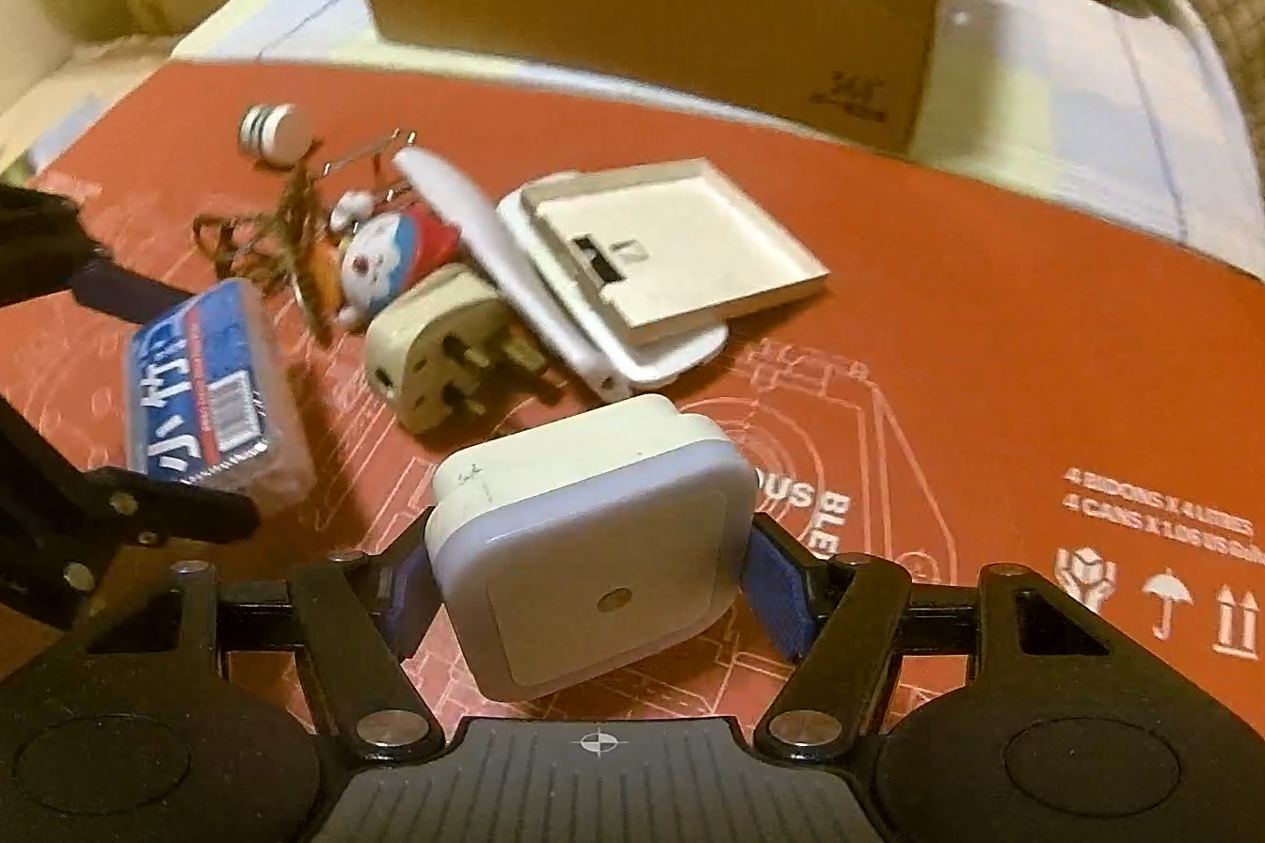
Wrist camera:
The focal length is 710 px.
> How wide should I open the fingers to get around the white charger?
That'd be about 53 mm.
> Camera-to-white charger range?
It's about 104 mm away.
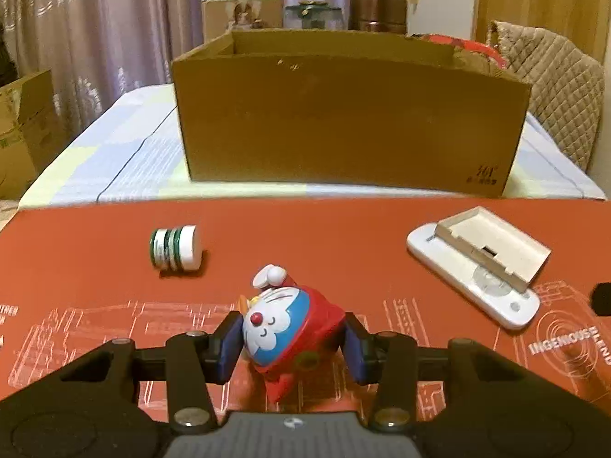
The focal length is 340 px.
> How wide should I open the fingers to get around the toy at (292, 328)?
That'd be about 40 mm.
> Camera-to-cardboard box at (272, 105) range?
It's about 281 mm away.
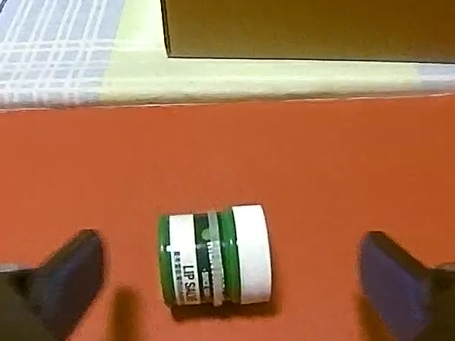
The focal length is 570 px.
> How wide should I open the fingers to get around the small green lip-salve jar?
That'd be about 33 mm.
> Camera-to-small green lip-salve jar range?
It's about 160 mm away.
